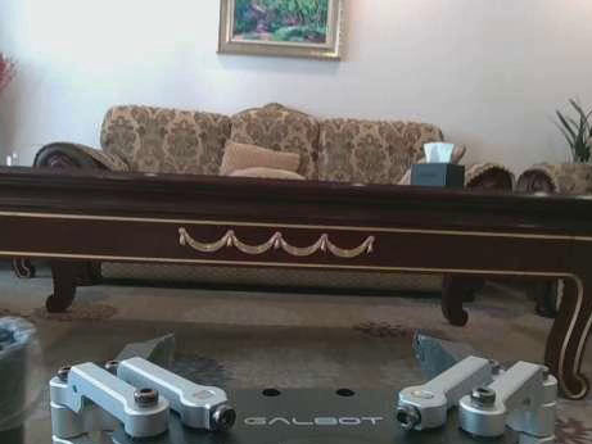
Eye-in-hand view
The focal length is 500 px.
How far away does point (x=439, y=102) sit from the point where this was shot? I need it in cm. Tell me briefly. The camera sees point (x=439, y=102) at a depth of 333.5 cm.
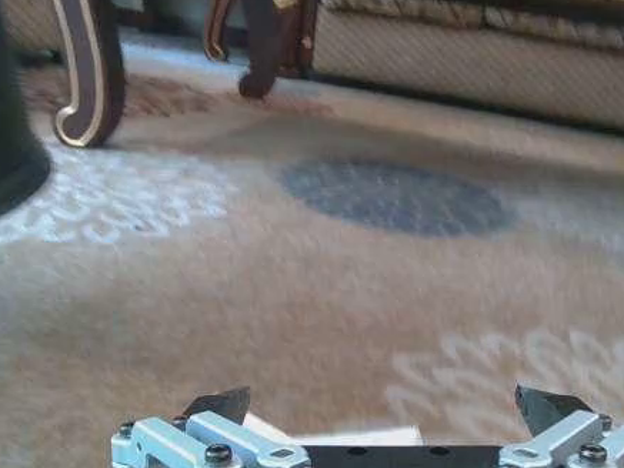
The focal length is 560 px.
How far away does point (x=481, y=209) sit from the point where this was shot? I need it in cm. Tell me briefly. The camera sees point (x=481, y=209) at a depth of 84.3 cm.
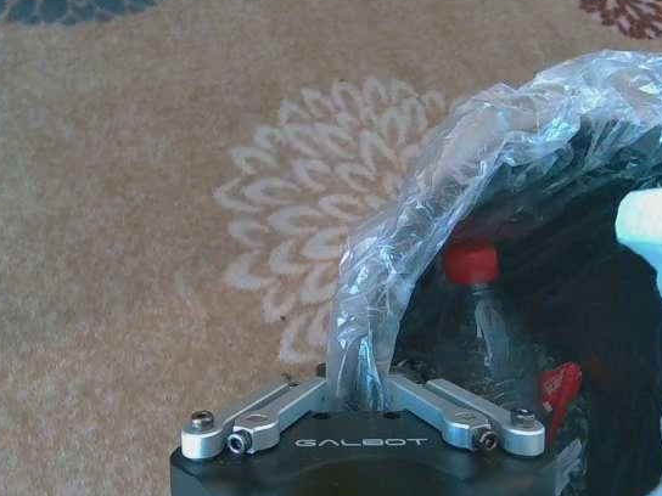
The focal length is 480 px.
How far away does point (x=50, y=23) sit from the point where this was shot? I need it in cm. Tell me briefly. The camera sees point (x=50, y=23) at a depth of 58.3 cm.
